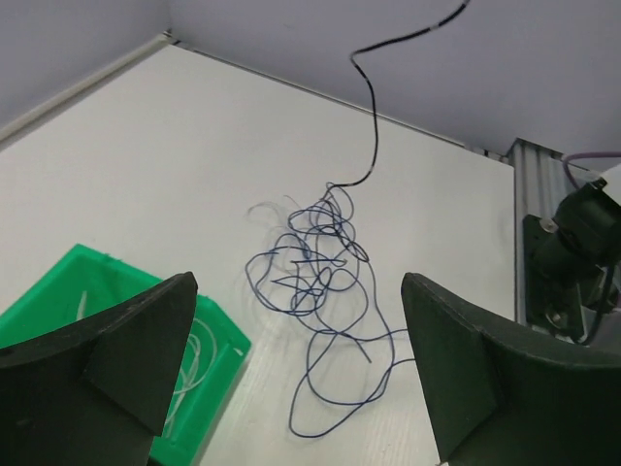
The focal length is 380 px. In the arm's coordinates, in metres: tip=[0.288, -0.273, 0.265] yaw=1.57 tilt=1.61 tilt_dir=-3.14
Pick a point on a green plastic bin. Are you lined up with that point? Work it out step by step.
Green plastic bin: pixel (49, 306)
Going straight down, the gripper lands at: (265, 442)
Offset right in the picture ≈ -0.193 m
Offset up in the picture ≈ 0.082 m
Picture right, in the arm's axes = (cos(yaw), sin(yaw)) = (cos(1.57), sin(1.57)) = (0.001, 1.000)
Picture up, in the arm's axes = (-sin(yaw), cos(yaw)) = (-1.000, 0.001)
Move = offset right * picture right + offset up * picture up = -0.193 * (0.001, 1.000) + 0.082 * (-1.000, 0.001) = (-0.082, -0.193) m
New position = tip + move = (0.288, -0.273) + (-0.082, -0.193) = (0.206, -0.466) m
Distance to move = sqrt((-0.082)^2 + (-0.193)^2) = 0.210 m
Lined up (within 0.02 m)? 0.210 >= 0.02, so no
